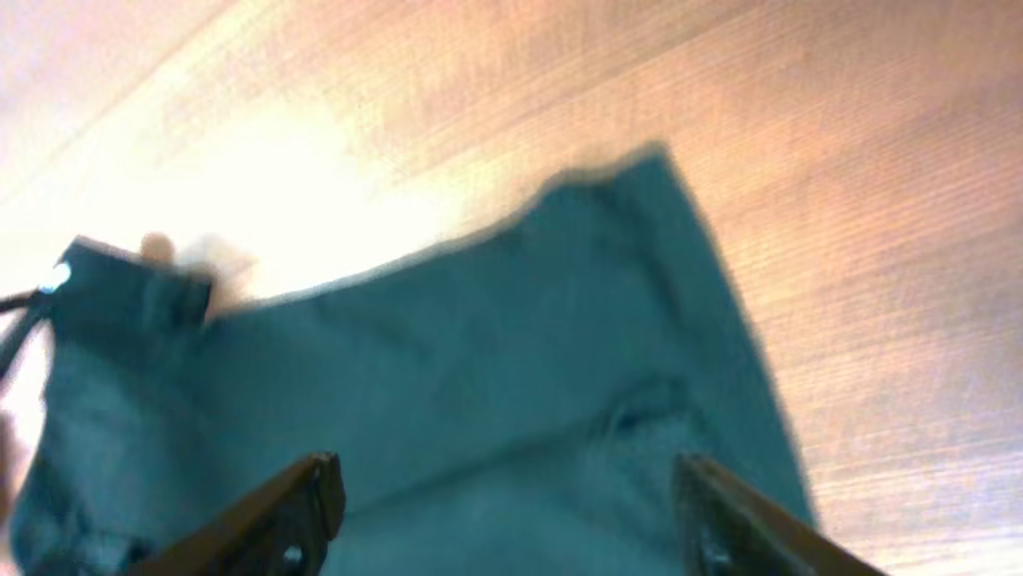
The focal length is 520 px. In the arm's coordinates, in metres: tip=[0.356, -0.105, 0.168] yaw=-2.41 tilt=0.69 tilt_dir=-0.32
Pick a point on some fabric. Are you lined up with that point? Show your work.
Fabric: pixel (509, 376)
Where the gripper would land if it went straight down: (643, 411)
Gap right in the picture: about -0.073 m
Gap up in the picture: about 0.016 m
Picture right, in the arm's axes = (cos(yaw), sin(yaw)) = (cos(-2.41), sin(-2.41)) = (-0.744, -0.668)
Picture up, in the arm's axes = (-sin(yaw), cos(yaw)) = (0.668, -0.744)
Move = gap right * picture right + gap up * picture up = -0.073 * (-0.744, -0.668) + 0.016 * (0.668, -0.744) = (0.065, 0.037) m
New position = tip + move = (0.356, -0.105) + (0.065, 0.037) = (0.421, -0.068) m
Length of the move = sqrt(0.065^2 + 0.037^2) = 0.075 m
Lined up (within 0.02 m)? 0.075 >= 0.02, so no
